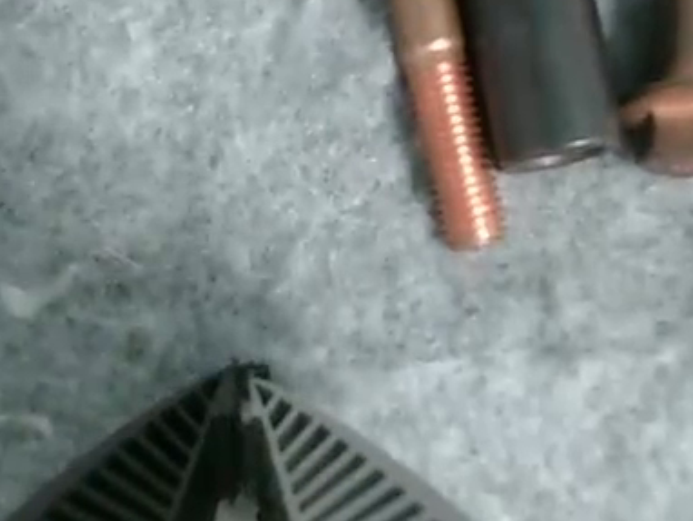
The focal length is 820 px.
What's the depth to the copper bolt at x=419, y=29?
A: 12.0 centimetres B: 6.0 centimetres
A
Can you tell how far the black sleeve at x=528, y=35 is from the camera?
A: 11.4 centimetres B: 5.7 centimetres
A
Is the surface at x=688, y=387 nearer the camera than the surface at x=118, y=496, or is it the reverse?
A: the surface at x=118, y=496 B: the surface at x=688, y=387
A
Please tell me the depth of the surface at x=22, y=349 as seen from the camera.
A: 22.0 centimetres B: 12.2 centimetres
B
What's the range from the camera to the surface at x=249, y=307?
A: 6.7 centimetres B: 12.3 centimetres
B
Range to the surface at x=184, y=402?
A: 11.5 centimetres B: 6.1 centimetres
A
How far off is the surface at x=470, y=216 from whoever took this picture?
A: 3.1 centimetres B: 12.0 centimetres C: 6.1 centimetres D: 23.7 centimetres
B
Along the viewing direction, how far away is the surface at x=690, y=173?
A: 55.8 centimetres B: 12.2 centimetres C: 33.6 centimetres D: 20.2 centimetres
B
